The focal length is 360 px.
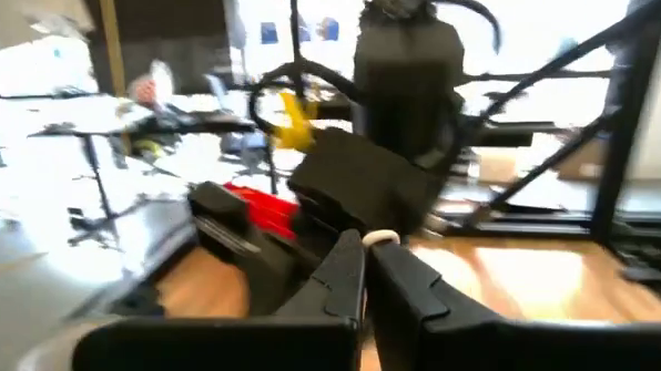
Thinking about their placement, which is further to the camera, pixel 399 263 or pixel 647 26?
pixel 647 26

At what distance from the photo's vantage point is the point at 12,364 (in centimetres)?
32.7

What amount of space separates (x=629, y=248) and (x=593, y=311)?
0.730 feet

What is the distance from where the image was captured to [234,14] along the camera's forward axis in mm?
3219

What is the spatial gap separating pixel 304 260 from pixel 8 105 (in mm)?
4484

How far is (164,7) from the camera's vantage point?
3.18 meters

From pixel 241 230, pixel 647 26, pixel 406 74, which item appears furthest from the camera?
pixel 647 26

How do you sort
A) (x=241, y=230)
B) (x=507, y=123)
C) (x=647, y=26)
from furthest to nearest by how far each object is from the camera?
(x=507, y=123) > (x=647, y=26) > (x=241, y=230)

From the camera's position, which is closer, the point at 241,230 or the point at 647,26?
the point at 241,230

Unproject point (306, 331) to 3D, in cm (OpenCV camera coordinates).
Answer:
(-0.2, 1.4, 3.5)

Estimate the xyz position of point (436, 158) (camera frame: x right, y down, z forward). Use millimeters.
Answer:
(59, -15, 202)

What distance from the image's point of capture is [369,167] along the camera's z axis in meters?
0.15

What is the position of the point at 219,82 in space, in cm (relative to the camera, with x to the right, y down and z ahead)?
(-105.9, -97.7, 338.4)

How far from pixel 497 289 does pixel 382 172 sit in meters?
0.47

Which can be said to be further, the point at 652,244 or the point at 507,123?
the point at 507,123

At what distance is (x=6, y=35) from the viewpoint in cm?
326.2

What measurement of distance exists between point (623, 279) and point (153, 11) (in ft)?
12.33

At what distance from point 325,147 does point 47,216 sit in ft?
12.24

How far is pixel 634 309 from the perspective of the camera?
48.0 centimetres

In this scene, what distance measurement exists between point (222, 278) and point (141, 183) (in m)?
3.11

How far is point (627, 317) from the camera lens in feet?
1.53

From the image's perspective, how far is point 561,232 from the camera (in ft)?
2.17

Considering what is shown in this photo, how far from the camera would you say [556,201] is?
768 mm
